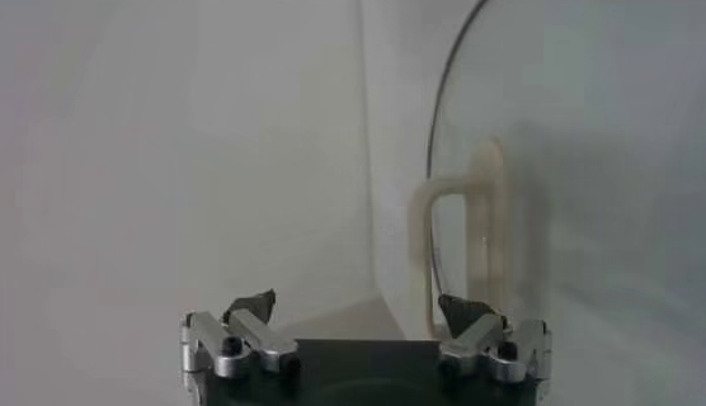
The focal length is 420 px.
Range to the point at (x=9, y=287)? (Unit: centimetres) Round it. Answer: 53 cm.
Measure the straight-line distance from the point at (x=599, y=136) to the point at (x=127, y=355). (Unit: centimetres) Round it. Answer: 64 cm.
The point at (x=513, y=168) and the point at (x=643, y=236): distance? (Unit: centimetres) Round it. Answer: 8 cm.
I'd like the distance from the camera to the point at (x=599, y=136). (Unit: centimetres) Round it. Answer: 17 cm.
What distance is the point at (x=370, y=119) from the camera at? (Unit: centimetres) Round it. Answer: 54 cm.
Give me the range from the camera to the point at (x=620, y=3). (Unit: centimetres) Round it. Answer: 15 cm.
